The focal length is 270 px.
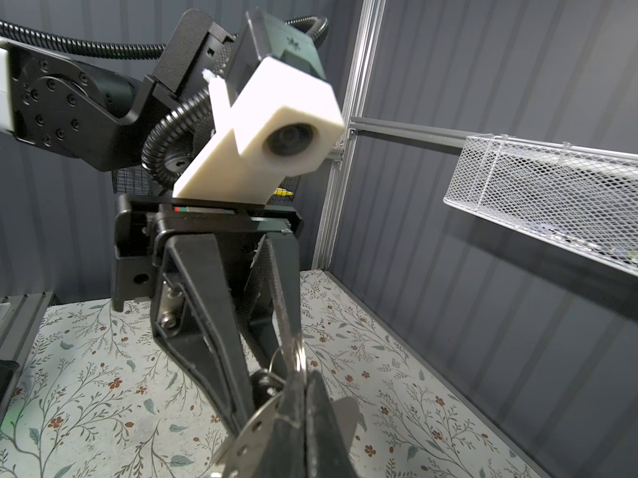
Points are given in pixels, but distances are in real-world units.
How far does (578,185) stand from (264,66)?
1.503 ft

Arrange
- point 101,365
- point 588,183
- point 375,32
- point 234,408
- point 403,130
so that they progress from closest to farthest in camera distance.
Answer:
point 234,408
point 588,183
point 101,365
point 403,130
point 375,32

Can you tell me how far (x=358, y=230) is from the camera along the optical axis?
2.779 ft

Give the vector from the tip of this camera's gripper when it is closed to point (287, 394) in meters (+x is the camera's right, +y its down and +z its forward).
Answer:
(-0.004, -0.005, -0.016)

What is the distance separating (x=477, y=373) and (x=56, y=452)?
708mm

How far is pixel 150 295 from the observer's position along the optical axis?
0.147 meters

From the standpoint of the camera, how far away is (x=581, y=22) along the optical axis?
0.413 metres

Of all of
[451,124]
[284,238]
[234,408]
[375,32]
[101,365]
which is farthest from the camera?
[375,32]

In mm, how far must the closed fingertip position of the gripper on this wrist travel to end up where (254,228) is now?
77

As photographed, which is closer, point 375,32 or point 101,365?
point 101,365

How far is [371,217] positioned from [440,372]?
0.402 meters

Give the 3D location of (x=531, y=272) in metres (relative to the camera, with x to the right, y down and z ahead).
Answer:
(0.368, 0.053, 0.487)

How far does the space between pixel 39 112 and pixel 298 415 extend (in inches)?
9.34

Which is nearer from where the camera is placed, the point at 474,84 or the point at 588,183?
the point at 588,183

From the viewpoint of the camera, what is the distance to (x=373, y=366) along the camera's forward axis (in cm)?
59.0

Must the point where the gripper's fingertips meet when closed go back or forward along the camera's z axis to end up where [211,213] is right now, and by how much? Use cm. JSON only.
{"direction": "forward", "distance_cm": 4.0}

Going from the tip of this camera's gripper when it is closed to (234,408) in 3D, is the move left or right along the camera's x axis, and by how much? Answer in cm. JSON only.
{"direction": "left", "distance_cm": 2.7}

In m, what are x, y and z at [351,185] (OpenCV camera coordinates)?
(0.100, -0.164, 0.865)

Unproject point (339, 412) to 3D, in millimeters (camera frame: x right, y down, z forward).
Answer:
(10, 85, 143)

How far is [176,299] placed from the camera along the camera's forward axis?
0.420 feet

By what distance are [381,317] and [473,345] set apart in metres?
0.255

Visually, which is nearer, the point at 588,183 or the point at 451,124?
the point at 588,183

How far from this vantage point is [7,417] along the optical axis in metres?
0.360

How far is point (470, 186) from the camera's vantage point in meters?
0.450

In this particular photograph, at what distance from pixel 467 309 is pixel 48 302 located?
2.947 feet

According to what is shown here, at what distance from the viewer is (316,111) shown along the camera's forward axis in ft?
0.303

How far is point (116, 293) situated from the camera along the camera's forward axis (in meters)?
0.134
